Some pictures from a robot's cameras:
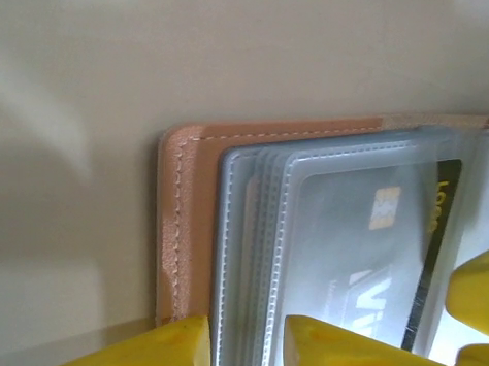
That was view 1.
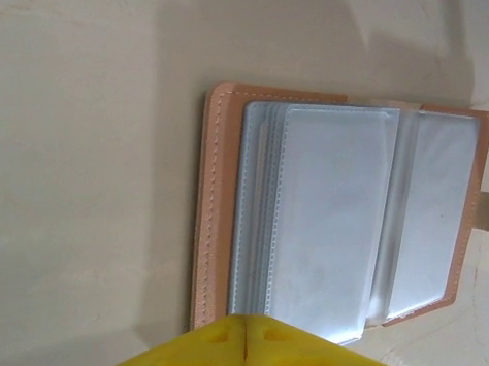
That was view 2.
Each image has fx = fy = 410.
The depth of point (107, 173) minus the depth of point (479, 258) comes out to -0.133 meters.
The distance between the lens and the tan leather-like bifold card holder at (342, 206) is 0.146 meters.
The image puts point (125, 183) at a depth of 0.114 meters.
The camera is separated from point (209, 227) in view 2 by 0.127 meters.
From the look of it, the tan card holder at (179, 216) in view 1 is 0.085 meters from the camera.
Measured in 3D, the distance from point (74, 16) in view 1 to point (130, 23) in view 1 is 0.009 meters.
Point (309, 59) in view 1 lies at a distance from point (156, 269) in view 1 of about 0.059 meters.
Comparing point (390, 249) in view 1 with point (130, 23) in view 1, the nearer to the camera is point (130, 23) in view 1.
